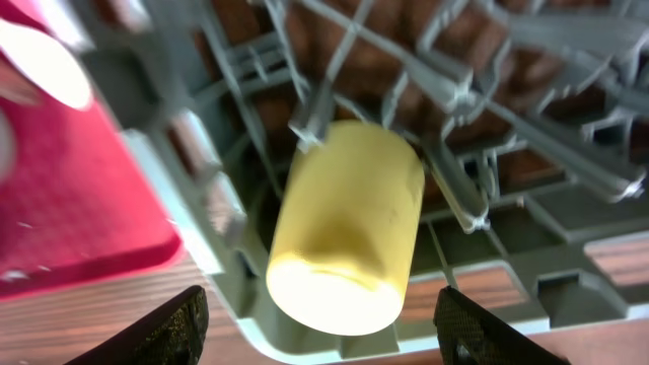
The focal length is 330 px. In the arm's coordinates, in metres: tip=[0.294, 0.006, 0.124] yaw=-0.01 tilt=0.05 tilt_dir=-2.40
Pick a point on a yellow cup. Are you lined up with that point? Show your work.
Yellow cup: pixel (345, 228)
Where the gripper would land: (326, 213)
Offset right in the picture ≈ 0.008 m
Offset up in the picture ≈ -0.005 m
Picture right, in the arm's axes = (cos(yaw), sin(yaw)) = (cos(-0.01), sin(-0.01)) = (1.000, -0.010)
Picture up, in the arm's axes = (-sin(yaw), cos(yaw)) = (0.010, 1.000)
Move = offset right × picture right + offset up × picture up = 0.008 × (1.000, -0.010) + (-0.005) × (0.010, 1.000) = (0.008, -0.005) m
Target = tip + move = (0.294, 0.006) + (0.008, -0.005) = (0.302, 0.001) m
Distance to move = √(0.008² + (-0.005)²) = 0.009 m
Lined up (within 0.02 m)? 0.009 < 0.02, so yes
